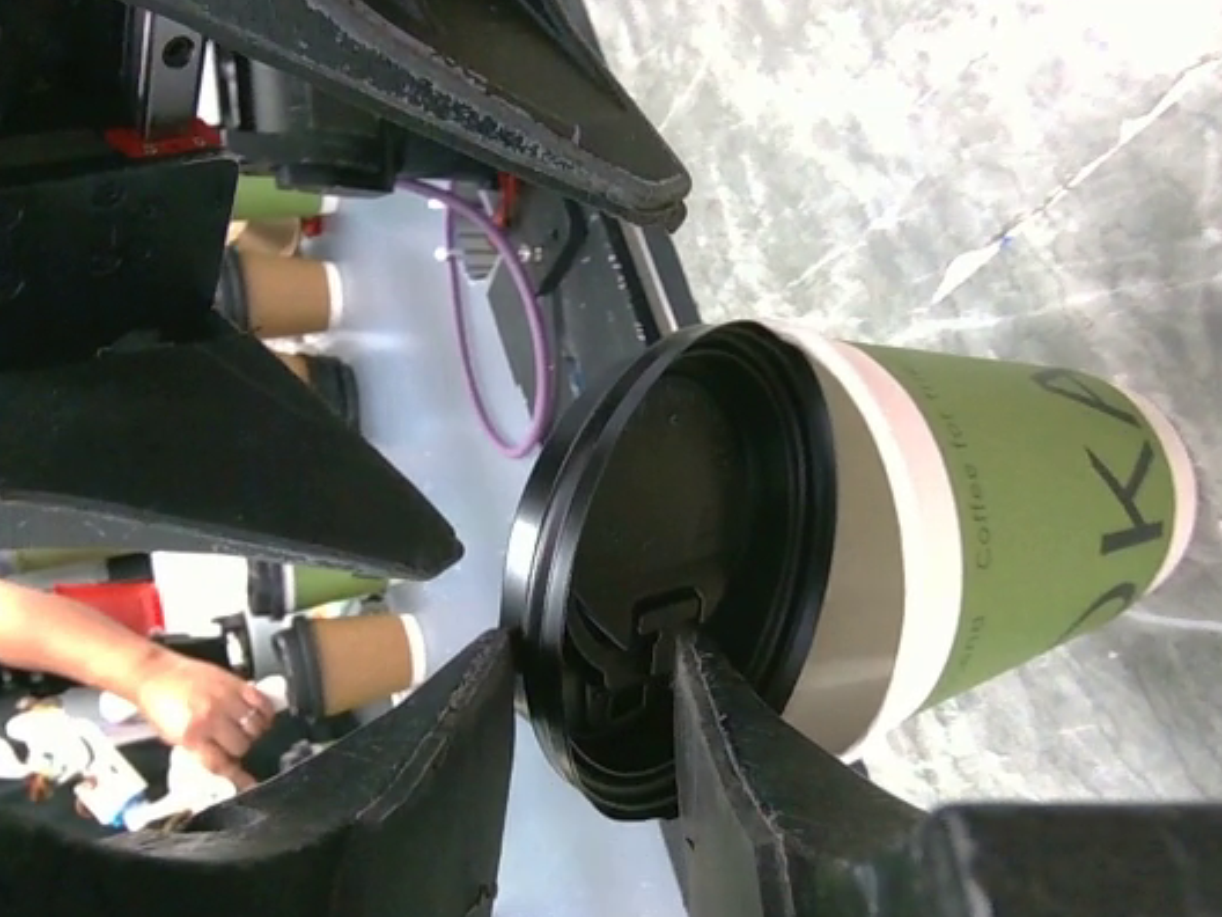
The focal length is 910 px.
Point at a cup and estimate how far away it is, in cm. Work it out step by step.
Location: (339, 663)
Opposite edges: (281, 667), (425, 663)
Size in pixels = √((425 − 281)² + (667 − 663)²) = 144 px
Actual size ≈ 11.2 cm
Depth = focal length × actual size ÷ size in pixels = 910 × 11.2 ÷ 144 = 70.8 cm
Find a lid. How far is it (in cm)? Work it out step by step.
Location: (679, 505)
Opposite edges: (602, 809), (730, 325)
Size in pixels = √((730 − 602)² + (809 − 325)²) = 501 px
Actual size ≈ 8.2 cm
Depth = focal length × actual size ÷ size in pixels = 910 × 8.2 ÷ 501 = 14.9 cm
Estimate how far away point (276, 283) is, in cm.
80.1
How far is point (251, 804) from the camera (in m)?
0.080
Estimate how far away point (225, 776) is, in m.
0.771
